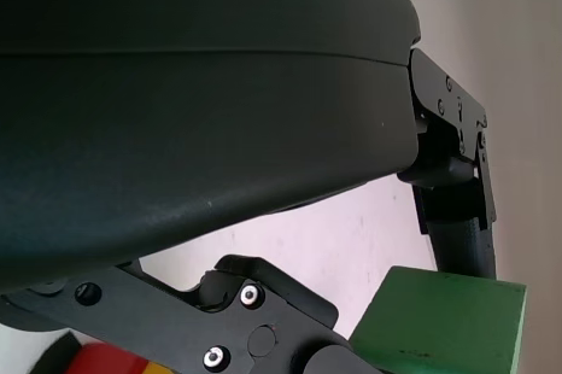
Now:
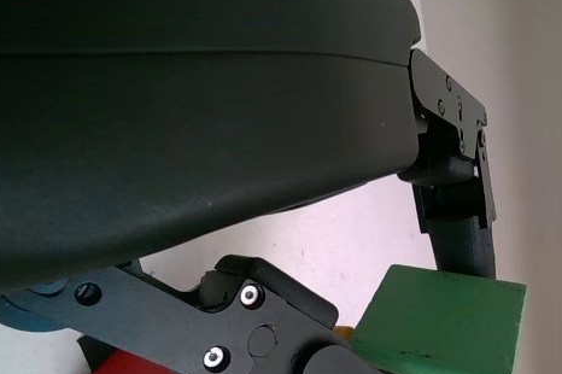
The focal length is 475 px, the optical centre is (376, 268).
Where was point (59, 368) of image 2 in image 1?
out of view
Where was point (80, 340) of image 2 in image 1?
out of view
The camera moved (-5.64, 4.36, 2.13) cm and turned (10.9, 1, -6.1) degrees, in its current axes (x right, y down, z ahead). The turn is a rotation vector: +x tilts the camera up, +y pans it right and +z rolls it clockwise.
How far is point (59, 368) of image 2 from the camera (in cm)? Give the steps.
Same point in image 1: out of view, so can't triangulate
Estimated depth ≈ 17.0 cm
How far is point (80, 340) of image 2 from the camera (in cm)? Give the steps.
Same point in image 1: out of view, so can't triangulate
Estimated depth ≈ 17.6 cm
